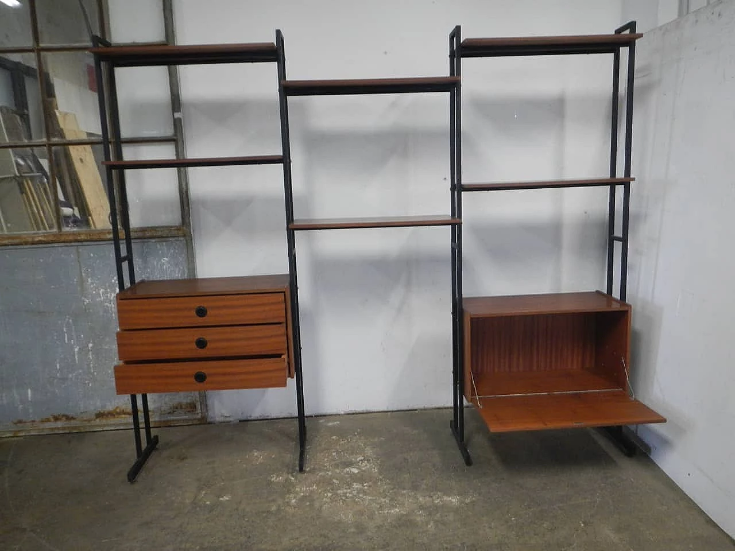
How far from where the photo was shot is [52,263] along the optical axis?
2.62 m

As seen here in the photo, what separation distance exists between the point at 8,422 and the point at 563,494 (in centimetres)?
286

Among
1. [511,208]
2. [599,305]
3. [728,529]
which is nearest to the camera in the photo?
[728,529]

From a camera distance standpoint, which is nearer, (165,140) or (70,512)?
(70,512)

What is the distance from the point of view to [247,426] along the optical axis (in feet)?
9.00

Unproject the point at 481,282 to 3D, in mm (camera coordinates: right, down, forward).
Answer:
(637, 37, 2764)

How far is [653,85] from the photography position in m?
2.24

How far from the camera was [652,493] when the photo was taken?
206cm

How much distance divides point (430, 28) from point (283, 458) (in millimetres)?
2299

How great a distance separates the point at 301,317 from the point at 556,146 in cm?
167

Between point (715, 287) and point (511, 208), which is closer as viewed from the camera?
point (715, 287)

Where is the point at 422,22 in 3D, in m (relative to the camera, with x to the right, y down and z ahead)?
(0.28, -1.31, 2.55)

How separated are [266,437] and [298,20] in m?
2.17

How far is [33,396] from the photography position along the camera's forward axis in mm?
2701

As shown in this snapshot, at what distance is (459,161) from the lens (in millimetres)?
2191

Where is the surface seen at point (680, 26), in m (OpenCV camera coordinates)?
(1.29, -1.03, 2.04)

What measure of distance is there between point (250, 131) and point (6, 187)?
4.28ft

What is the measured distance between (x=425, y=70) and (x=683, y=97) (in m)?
1.19

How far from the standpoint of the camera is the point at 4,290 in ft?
8.60

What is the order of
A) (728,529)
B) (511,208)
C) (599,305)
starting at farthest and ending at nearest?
(511,208) > (599,305) > (728,529)

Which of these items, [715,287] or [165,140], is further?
[165,140]

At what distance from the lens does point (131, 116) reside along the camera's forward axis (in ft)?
8.35

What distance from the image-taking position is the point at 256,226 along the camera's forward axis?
2643mm
